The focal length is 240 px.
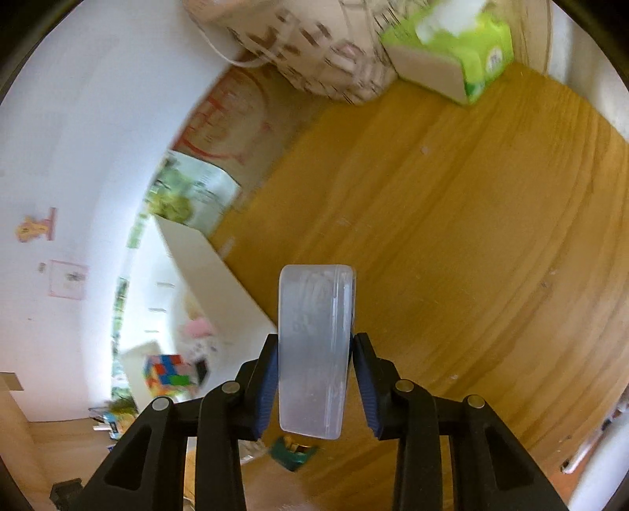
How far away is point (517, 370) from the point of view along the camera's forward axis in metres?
0.134

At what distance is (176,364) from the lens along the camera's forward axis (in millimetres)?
307

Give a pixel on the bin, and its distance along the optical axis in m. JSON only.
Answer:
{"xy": [205, 267], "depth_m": 0.247}

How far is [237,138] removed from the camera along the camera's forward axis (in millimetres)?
286

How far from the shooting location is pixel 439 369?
170 millimetres

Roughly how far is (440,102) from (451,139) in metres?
0.050

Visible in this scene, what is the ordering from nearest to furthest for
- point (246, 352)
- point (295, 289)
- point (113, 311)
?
point (295, 289) < point (246, 352) < point (113, 311)

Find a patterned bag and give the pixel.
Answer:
[315,47]

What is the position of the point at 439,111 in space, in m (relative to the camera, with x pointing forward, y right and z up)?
(0.175, 0.118, 0.163)

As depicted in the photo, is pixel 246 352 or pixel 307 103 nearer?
pixel 246 352

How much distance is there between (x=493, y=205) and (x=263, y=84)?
1.019ft

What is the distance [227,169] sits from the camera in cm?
31.0

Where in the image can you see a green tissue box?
[464,47]

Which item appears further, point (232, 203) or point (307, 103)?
point (232, 203)

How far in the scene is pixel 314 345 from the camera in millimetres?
102

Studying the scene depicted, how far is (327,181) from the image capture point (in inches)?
9.16

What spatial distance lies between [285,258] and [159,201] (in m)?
0.202

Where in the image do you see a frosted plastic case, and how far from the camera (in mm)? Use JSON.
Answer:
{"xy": [315, 346], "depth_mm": 102}

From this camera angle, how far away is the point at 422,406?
64mm

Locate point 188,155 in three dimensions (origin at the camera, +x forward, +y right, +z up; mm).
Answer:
(256, -171, 162)

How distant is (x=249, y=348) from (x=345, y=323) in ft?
0.443
